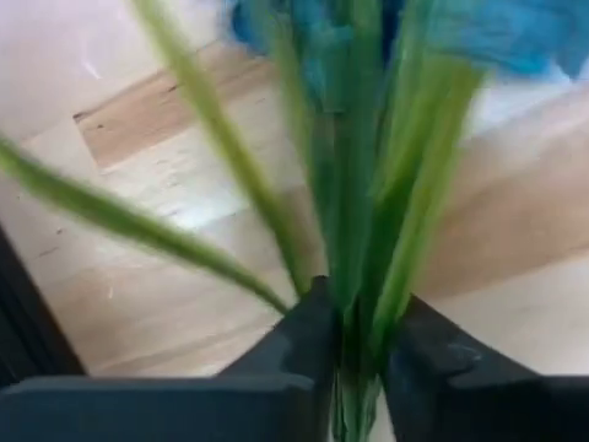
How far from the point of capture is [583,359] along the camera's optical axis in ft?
0.34

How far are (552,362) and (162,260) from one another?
11.6 cm

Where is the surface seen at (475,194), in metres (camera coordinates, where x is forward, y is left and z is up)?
(0.098, -0.046, 0.007)

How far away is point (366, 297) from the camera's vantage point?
9.7 cm

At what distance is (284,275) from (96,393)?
8.1 centimetres

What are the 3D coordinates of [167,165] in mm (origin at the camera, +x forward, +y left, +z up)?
(114, 36, 16)

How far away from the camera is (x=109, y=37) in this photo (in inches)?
4.23

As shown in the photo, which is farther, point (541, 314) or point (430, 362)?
point (541, 314)

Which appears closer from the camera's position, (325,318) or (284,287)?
(325,318)

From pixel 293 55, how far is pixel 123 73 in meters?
0.05

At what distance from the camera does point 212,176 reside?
11.2cm

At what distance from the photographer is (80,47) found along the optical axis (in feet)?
0.36

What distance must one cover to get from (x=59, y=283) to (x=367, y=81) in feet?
0.38

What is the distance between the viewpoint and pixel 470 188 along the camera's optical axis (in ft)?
0.32

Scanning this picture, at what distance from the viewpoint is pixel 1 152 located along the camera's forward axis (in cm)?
12.5

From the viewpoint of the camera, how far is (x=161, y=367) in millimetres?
134

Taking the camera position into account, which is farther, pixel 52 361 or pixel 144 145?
pixel 52 361
